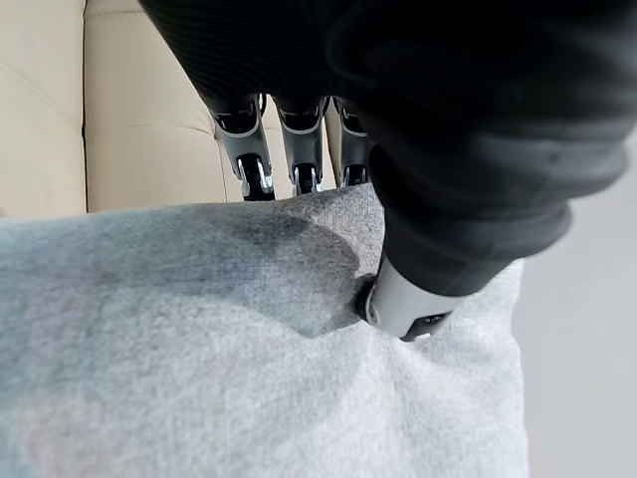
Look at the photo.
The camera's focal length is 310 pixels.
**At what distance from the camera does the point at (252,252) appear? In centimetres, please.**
The point at (252,252) sits about 11.4 cm away.

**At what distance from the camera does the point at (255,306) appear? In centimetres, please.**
The point at (255,306) sits about 11.0 cm away.

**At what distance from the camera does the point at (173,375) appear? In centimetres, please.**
The point at (173,375) sits about 9.5 cm away.

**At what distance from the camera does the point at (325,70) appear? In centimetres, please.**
The point at (325,70) sits about 6.6 cm away.

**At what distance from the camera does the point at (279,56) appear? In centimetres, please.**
The point at (279,56) sits about 6.7 cm away.

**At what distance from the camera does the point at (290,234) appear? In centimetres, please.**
The point at (290,234) sits about 11.6 cm away.

